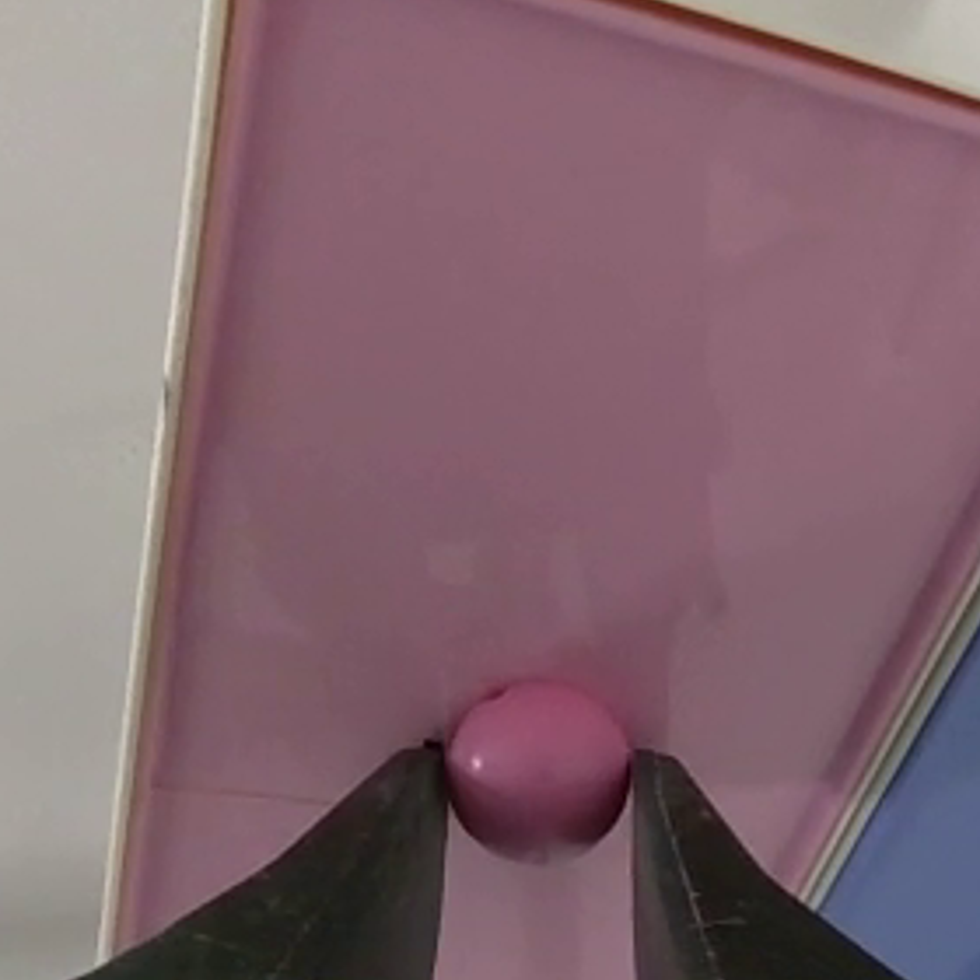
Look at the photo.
Question: Along the viewing direction, how far away is the pink knob (metres)? Roughly is fine. Answer in a sentence.
Answer: The photo places the pink knob at a depth of 0.13 m.

Question: What's the grasp width for the pink knob (metres)? Roughly is fine. Tell me briefly.
Answer: The pink knob is roughly 0.02 m across.

